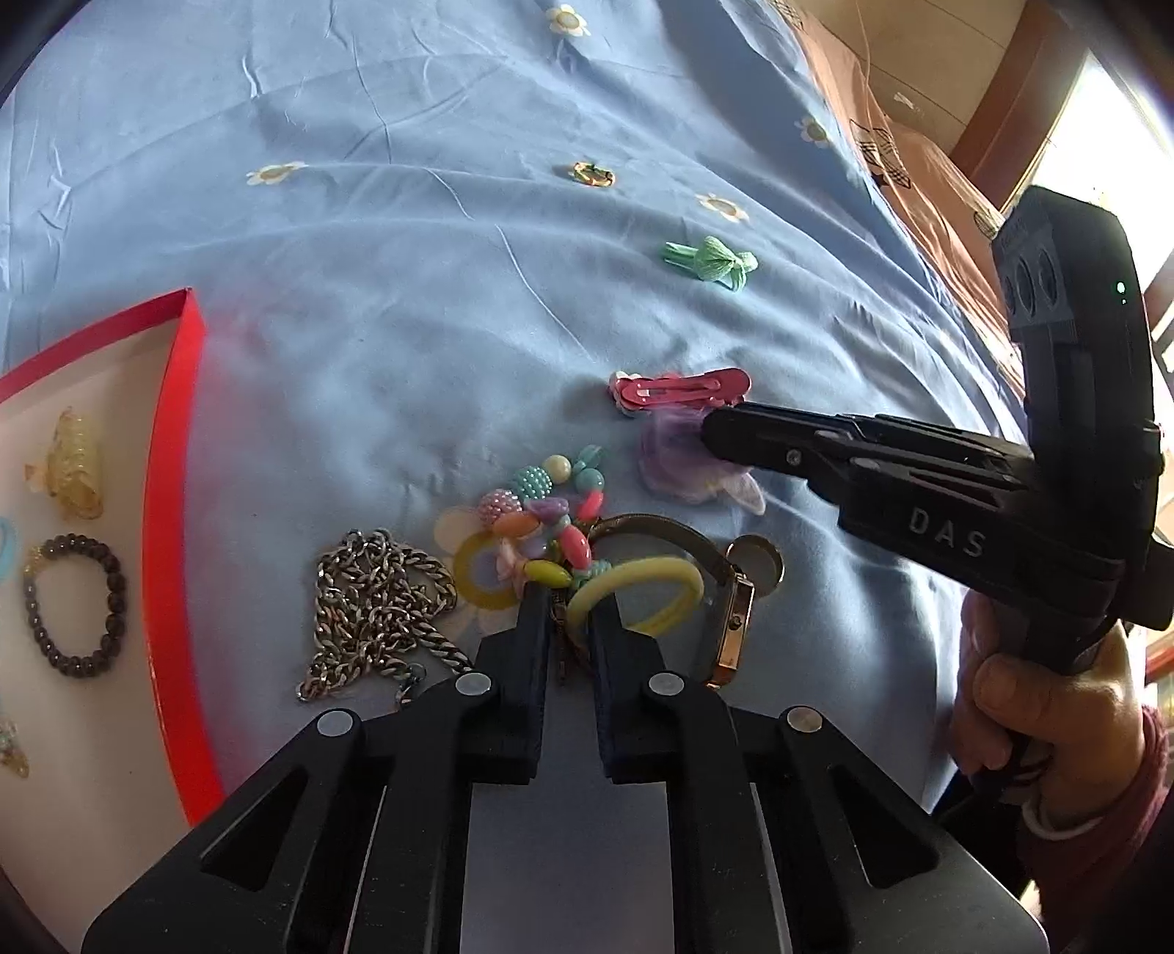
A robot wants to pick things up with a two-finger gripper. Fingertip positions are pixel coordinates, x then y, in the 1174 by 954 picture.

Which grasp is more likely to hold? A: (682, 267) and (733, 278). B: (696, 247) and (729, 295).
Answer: B

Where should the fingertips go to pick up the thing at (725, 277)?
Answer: [[696, 238], [712, 309]]

